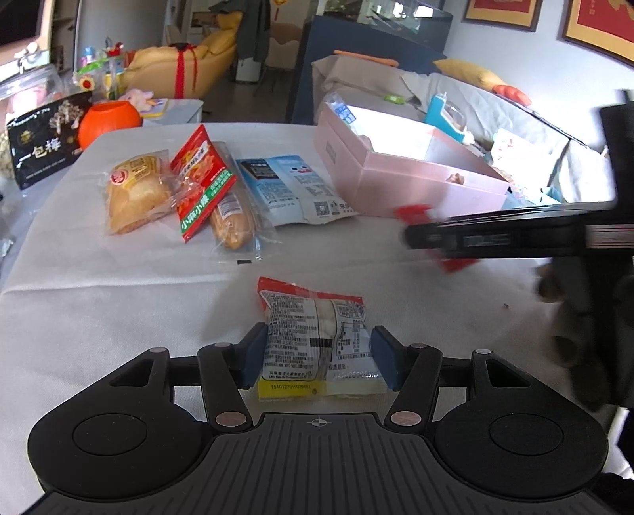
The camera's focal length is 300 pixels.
The depth of the blue-white bag at <293, 190> is 26.6 cm.
The camera's distance to the orange pumpkin pot at <109, 121> is greater than its distance to the point at <333, 117> by 10.3 cm.
In camera coordinates, the long bread stick at <232, 222> has a depth of 19.8 cm.
Judging by eye, the point at <448, 429> is 5.4 cm from the camera.
The camera sees the point at <186, 247> at a depth of 20.5 cm.
The z-distance from the camera to the red-green packet at <202, 182> is 21.5 cm.
Seen from the camera, of the bread bun packet at <137, 194> and the pink box at <396, 178> the further one is the pink box.
